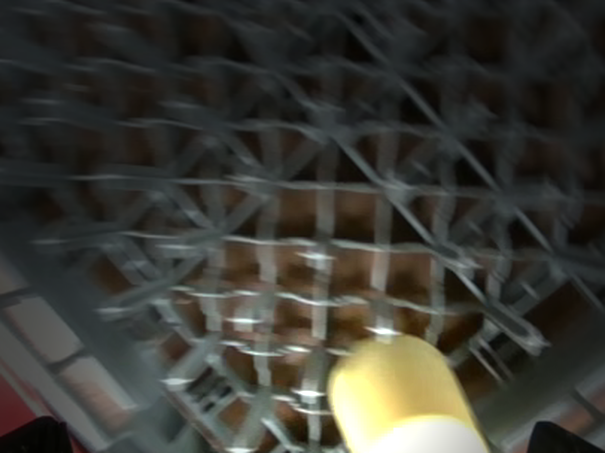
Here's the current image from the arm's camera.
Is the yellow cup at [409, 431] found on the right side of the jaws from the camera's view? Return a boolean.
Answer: True
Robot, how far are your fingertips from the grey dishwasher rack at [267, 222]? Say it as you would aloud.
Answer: Two hundred forty-seven millimetres.
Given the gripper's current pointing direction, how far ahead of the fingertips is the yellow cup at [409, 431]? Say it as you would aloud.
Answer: One hundred millimetres.
